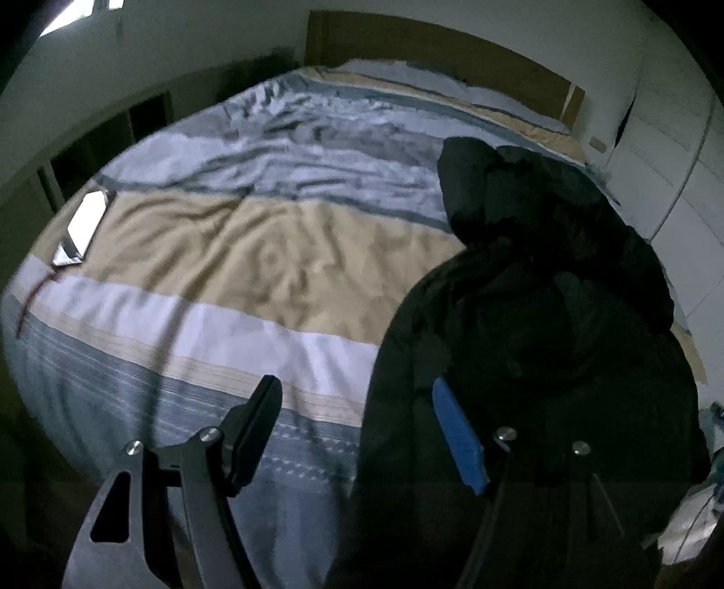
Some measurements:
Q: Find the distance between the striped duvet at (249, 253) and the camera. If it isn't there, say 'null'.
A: 271mm
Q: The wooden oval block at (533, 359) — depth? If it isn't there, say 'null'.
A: null
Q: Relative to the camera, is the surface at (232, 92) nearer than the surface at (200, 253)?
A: no
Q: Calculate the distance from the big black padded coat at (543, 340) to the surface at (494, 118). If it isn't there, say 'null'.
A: 1436mm
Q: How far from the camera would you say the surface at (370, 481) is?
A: 136mm
